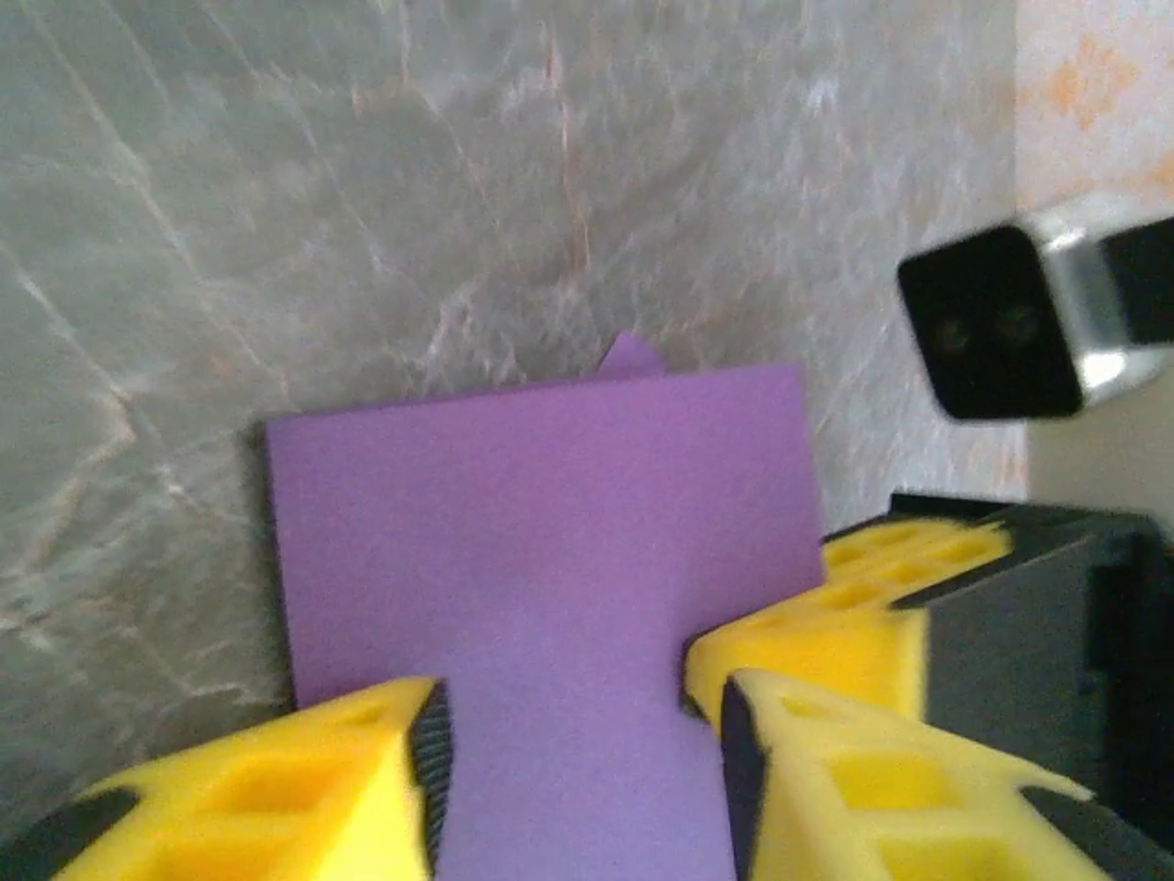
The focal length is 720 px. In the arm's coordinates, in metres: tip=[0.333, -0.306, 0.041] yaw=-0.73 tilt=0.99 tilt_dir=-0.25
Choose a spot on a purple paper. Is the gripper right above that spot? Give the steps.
Purple paper: at (551, 533)
Going straight down, the gripper lands at: (493, 680)
Offset right in the picture ≈ 0.010 m
Offset up in the picture ≈ 0.020 m
Picture right, in the arm's axes = (cos(yaw), sin(yaw)) = (cos(-0.73), sin(-0.73)) = (0.745, -0.667)
Picture up, in the arm's axes = (-sin(yaw), cos(yaw)) = (0.667, 0.745)
Move = offset right * picture right + offset up * picture up = 0.010 * (0.745, -0.667) + 0.020 * (0.667, 0.745) = (0.021, 0.008) m
New position = tip + move = (0.333, -0.306) + (0.021, 0.008) = (0.354, -0.298) m
Distance to move = sqrt(0.021^2 + 0.008^2) = 0.022 m
Lined up (within 0.02 m)? 0.022 >= 0.02, so no
